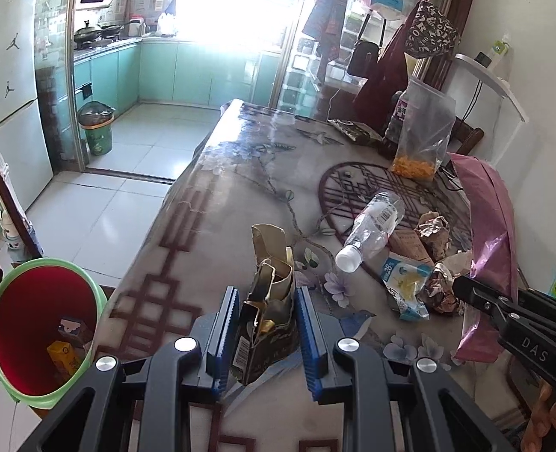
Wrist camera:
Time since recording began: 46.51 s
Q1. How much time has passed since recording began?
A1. 46.51 s have passed since recording began.

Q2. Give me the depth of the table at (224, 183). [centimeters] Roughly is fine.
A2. 43cm

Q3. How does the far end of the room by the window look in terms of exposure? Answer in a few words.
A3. Very bright and overexposed

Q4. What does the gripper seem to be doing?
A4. It seems to be picking up or holding a crumpled brown and gold wrapper over the table.

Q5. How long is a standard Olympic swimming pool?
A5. A standard Olympic swimming pool is 50 metres long.

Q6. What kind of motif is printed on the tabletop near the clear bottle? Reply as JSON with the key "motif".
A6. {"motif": "flowers"}

